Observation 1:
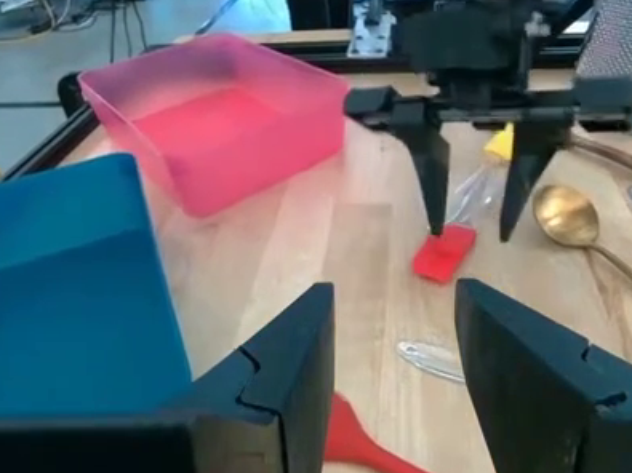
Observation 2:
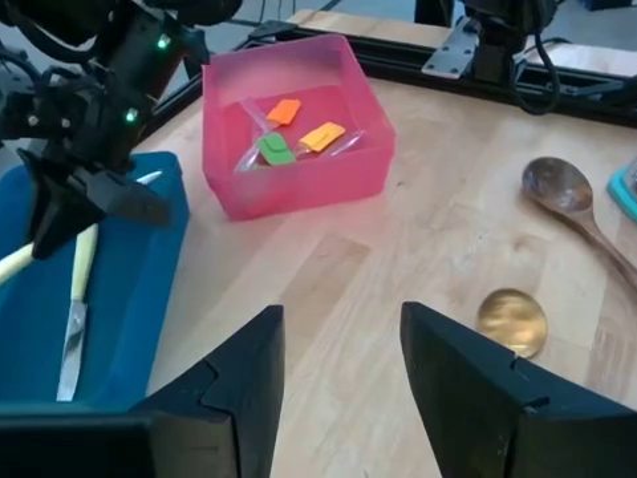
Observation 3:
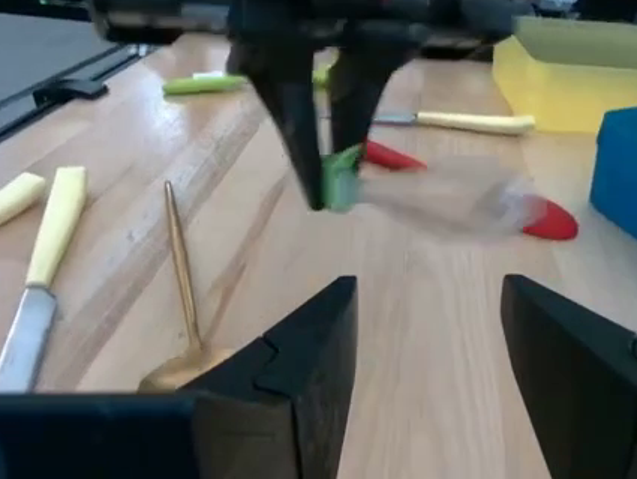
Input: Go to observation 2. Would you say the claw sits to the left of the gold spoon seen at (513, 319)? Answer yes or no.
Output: yes
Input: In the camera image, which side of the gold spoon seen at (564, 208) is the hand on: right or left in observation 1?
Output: left
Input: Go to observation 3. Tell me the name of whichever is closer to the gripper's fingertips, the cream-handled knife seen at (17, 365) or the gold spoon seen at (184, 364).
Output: gold spoon
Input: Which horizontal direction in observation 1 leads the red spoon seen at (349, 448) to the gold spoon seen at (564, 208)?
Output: right
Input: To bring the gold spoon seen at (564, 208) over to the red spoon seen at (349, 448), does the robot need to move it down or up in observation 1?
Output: down
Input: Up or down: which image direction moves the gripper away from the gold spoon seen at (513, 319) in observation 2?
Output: up
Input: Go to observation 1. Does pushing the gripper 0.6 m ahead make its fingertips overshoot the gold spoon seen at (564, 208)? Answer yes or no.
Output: yes
